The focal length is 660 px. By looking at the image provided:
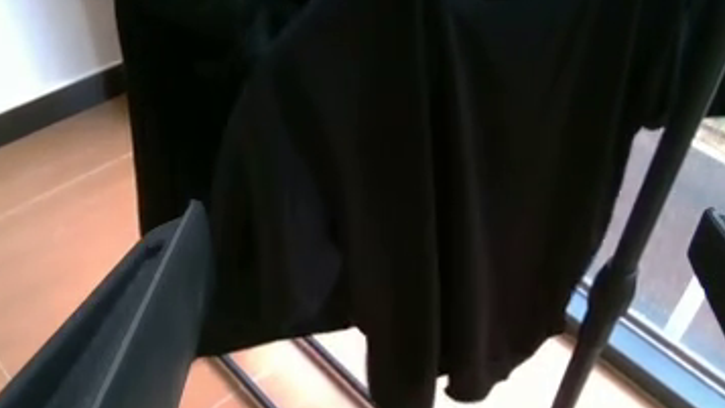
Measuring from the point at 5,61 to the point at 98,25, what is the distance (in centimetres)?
27.2

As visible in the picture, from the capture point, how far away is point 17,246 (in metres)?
1.541

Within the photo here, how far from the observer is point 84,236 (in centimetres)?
156.2

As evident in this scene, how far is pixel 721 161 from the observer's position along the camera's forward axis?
1135 millimetres

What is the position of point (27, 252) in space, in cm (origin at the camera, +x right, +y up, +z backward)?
(-75.9, -11.4, -152.5)

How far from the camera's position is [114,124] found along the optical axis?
6.146 feet

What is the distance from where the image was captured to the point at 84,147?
5.897ft

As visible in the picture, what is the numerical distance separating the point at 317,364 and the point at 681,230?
0.781 m

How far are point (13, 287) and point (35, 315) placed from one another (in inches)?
4.26

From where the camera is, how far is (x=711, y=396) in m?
1.223

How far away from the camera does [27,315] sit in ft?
4.585

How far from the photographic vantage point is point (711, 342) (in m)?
1.263

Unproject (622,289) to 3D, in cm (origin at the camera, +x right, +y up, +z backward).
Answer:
(20.7, -6.8, -50.4)

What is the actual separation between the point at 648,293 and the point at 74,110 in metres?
1.613

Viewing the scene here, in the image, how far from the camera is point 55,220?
1600 mm

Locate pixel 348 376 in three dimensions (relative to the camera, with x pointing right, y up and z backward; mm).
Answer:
(-28, -350, -1304)
